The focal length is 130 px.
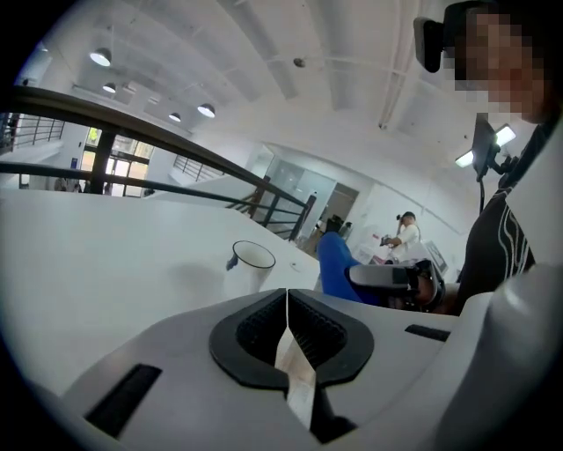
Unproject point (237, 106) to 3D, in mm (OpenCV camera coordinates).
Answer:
(-1697, -4180, 3660)

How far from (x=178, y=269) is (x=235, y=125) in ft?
16.623

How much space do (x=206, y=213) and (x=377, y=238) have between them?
2.964 meters

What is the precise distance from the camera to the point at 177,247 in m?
0.268

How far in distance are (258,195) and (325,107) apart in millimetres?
3009

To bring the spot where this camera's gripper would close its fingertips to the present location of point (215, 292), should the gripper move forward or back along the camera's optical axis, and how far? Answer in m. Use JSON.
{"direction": "forward", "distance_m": 0.111}

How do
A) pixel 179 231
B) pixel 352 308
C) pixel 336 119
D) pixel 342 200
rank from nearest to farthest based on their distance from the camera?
1. pixel 352 308
2. pixel 179 231
3. pixel 336 119
4. pixel 342 200

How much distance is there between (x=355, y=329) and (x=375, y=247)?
9.942ft

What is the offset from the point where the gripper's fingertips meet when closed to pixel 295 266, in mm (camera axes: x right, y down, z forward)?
(30, 107, 377)

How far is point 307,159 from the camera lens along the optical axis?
4215 mm

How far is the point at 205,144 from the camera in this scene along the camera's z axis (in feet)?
14.269

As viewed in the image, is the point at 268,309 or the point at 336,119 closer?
the point at 268,309

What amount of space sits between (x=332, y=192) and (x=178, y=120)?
22.446ft

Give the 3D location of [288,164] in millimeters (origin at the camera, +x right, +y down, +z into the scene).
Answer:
(126, -2399, 5084)

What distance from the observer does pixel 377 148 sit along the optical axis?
7.782 ft

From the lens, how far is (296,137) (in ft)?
9.946

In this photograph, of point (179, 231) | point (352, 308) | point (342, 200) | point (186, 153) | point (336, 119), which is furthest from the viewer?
point (342, 200)

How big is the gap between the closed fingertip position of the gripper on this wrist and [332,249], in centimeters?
8.8

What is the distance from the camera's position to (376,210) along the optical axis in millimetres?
2535

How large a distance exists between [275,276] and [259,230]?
0.352 meters

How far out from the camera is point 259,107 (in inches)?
132.47

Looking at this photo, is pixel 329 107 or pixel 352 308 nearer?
pixel 352 308

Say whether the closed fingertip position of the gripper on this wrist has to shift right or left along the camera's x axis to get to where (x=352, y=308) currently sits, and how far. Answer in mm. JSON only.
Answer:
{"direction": "right", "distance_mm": 34}

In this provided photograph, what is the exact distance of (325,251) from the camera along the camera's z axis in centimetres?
18.0

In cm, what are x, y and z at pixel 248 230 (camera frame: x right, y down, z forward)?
(-17.0, 3.0, 60.8)

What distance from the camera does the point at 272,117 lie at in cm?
324.3

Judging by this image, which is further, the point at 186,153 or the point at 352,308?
the point at 186,153
